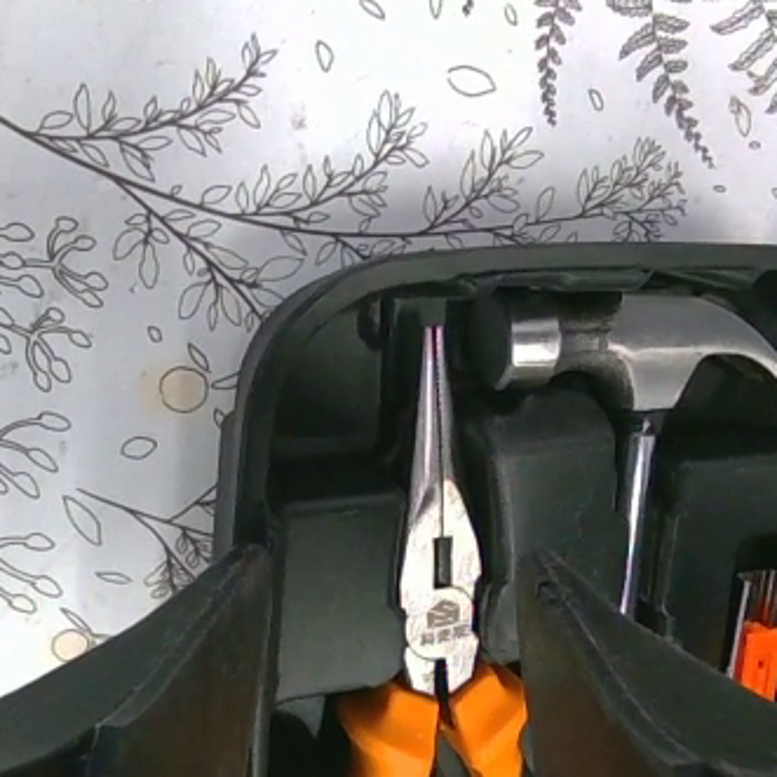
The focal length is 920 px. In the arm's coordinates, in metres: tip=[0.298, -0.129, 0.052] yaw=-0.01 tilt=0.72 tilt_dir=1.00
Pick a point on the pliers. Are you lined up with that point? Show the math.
Pliers: at (442, 674)
Spot straight below the gripper: (351, 532)
Offset right in the image ≈ 0.021 m
Offset up in the image ≈ -0.037 m
Image right, in the arm's axes = (cos(yaw), sin(yaw)) = (cos(-0.01), sin(-0.01)) = (1.000, -0.010)
Image up, in the arm's axes = (-sin(yaw), cos(yaw)) = (0.010, 1.000)
Move = offset right × image right + offset up × image up = 0.021 × (1.000, -0.010) + (-0.037) × (0.010, 1.000) = (0.021, -0.037) m
Target = tip + move = (0.298, -0.129) + (0.021, -0.037) = (0.319, -0.166) m
Length of the move = √(0.021² + (-0.037)²) = 0.043 m
Lined up (within 0.02 m)? 0.043 ≥ 0.02, so no
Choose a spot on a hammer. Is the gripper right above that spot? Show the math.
Hammer: at (642, 357)
Spot straight below the gripper: (351, 532)
Offset right in the image ≈ 0.062 m
Offset up in the image ≈ 0.028 m
Image right, in the arm's axes = (cos(yaw), sin(yaw)) = (cos(-0.01), sin(-0.01)) = (1.000, -0.010)
Image up, in the arm's axes = (-sin(yaw), cos(yaw)) = (0.010, 1.000)
Move = offset right × image right + offset up × image up = 0.062 × (1.000, -0.010) + 0.028 × (0.010, 1.000) = (0.062, 0.027) m
Target = tip + move = (0.298, -0.129) + (0.062, 0.027) = (0.360, -0.102) m
Length of the move = √(0.062² + 0.027²) = 0.068 m
Lined up (within 0.02 m)? 0.068 ≥ 0.02, so no
